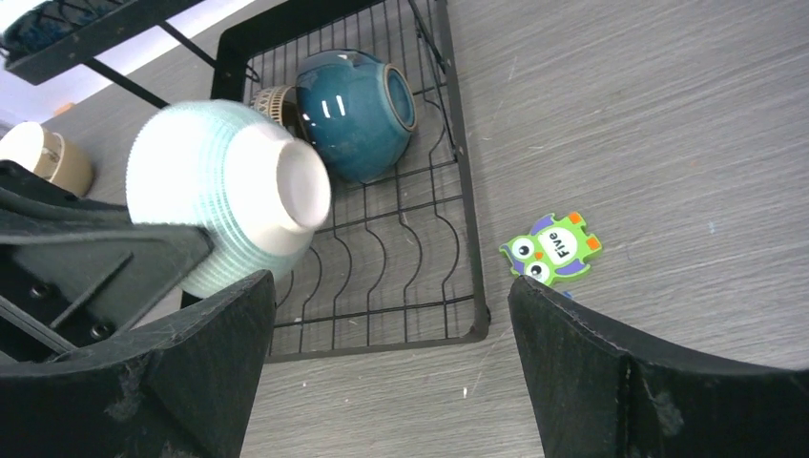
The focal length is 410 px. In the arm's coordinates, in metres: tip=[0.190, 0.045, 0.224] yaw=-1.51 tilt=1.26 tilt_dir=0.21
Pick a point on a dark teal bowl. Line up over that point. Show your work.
Dark teal bowl: at (355, 97)
Going straight down, the gripper lands at: (503, 340)
Gap right in the picture: about -0.079 m
Gap up in the picture: about 0.180 m
Picture right, in the arm's axes = (cos(yaw), sin(yaw)) = (cos(-1.51), sin(-1.51)) = (0.061, -0.998)
Picture up, in the arm's axes = (-sin(yaw), cos(yaw)) = (0.998, 0.061)
Move = gap right * picture right + gap up * picture up = -0.079 * (0.061, -0.998) + 0.180 * (0.998, 0.061) = (0.175, 0.090) m
New position = tip + move = (0.190, 0.045) + (0.175, 0.090) = (0.365, 0.135) m
Distance to move = sqrt(0.175^2 + 0.090^2) = 0.197 m
Lined up to begin with (within 0.02 m)? 0.197 >= 0.02, so no
